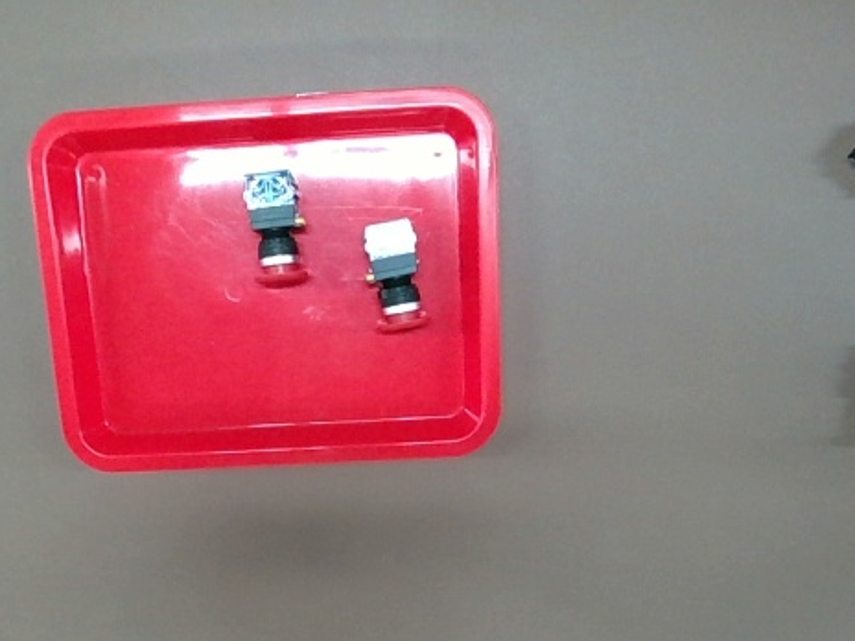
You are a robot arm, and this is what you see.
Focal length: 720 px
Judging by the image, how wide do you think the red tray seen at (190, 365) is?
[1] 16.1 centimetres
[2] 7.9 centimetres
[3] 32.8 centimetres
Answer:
[3] 32.8 centimetres
